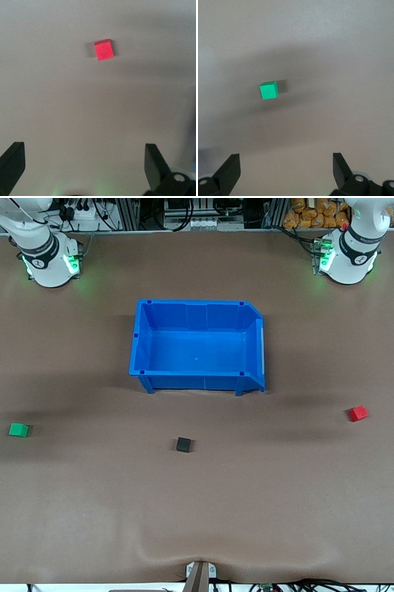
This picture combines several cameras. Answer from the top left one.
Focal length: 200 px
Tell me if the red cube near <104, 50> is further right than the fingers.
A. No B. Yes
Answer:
B. Yes
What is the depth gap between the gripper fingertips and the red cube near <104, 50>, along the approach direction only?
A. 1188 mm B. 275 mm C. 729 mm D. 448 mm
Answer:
B. 275 mm
